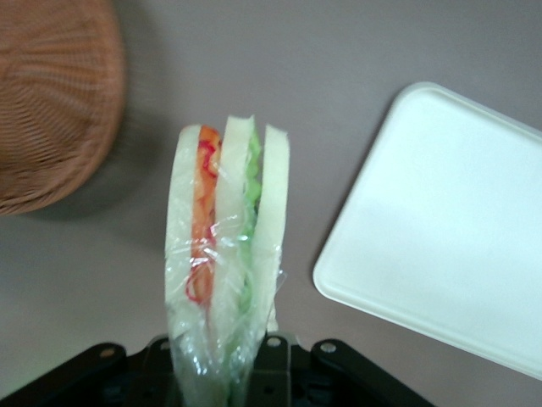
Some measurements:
For this image, determine the depth of the basket near (52, 102). I need it in m. No need to be exact. Tell me briefly.
=> Somewhere near 0.35 m.
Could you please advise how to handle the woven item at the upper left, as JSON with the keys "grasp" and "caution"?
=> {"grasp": "pinch the rim gently", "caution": "avoid crushing or snagging the wicker weave"}
Find the distance between the tray near (445, 229) and the camera. I need it in m. No need to be exact. Answer in a sentence.
=> It's roughly 0.39 m from the lens.
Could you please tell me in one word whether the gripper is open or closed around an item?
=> Closed
delta depth pixel (311, 99) vs the sandwich near (225, 254) in m? No need to be exact. Tell me briefly.
=> Around 0.25 m, I think.
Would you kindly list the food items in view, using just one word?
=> Sandwich
